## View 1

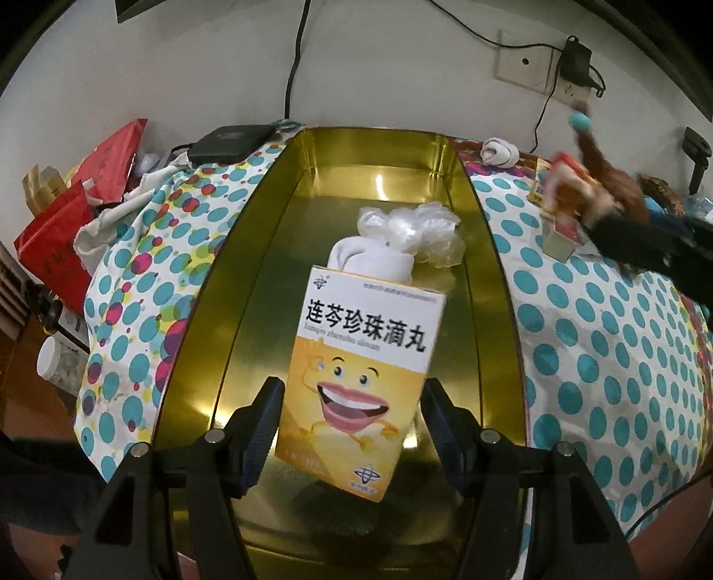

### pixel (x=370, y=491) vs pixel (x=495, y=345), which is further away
pixel (x=495, y=345)

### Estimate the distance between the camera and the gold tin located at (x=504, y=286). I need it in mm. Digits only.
120

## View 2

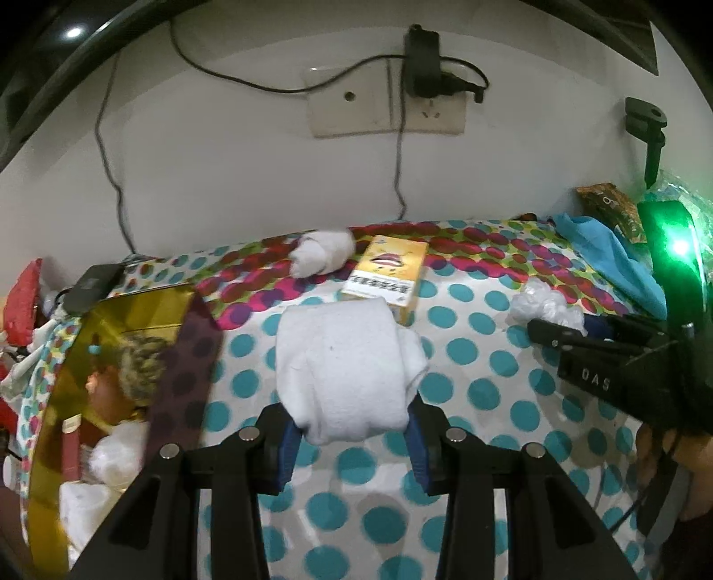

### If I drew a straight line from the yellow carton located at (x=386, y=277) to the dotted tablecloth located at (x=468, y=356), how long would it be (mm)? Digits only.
87

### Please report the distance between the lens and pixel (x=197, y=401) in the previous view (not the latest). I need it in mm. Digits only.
121

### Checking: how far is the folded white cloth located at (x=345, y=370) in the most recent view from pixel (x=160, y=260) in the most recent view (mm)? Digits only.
365

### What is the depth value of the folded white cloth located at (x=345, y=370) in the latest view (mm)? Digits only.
89

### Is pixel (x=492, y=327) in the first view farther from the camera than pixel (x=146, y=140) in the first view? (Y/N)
N

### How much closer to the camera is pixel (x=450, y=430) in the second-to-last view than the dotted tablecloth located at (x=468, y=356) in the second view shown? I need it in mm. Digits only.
108

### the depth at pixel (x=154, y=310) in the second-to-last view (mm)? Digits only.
186

